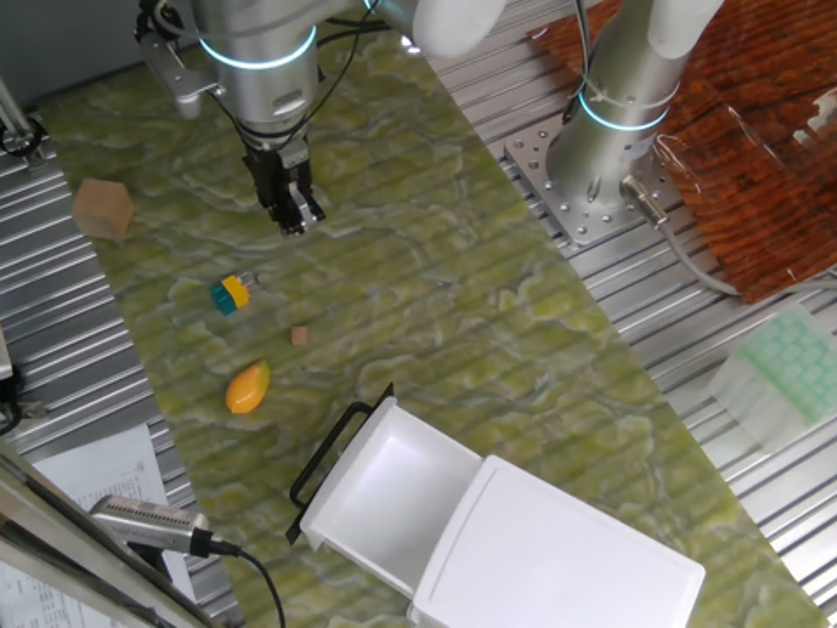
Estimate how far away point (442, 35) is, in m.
0.631
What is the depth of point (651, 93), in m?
1.025
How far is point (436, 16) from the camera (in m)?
0.616
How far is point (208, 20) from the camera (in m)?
0.641
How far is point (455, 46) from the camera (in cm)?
65.0
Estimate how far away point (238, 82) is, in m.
0.698
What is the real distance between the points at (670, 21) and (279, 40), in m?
0.476
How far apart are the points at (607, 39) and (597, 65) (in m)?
0.042
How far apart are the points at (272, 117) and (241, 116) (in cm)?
2.9
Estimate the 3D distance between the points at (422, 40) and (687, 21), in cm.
42.6
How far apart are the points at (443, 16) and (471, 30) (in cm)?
4.0
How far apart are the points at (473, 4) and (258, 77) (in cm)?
19.5
